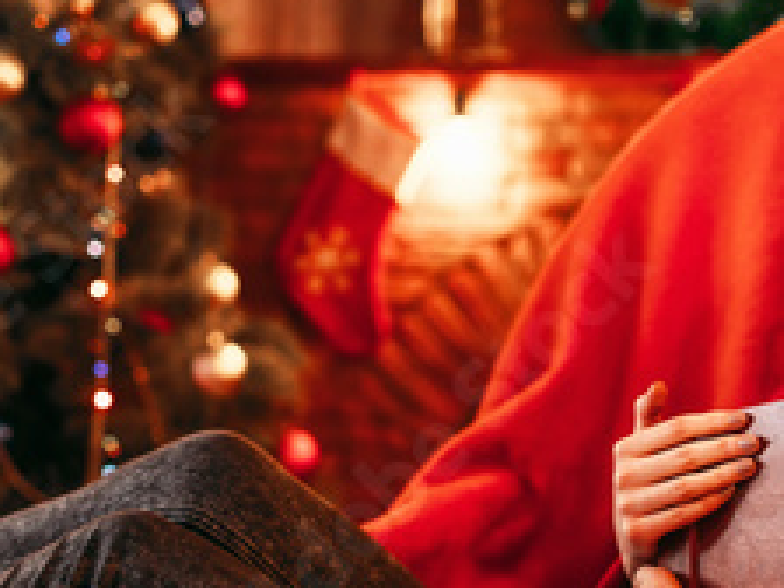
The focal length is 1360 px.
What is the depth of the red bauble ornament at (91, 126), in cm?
239.1
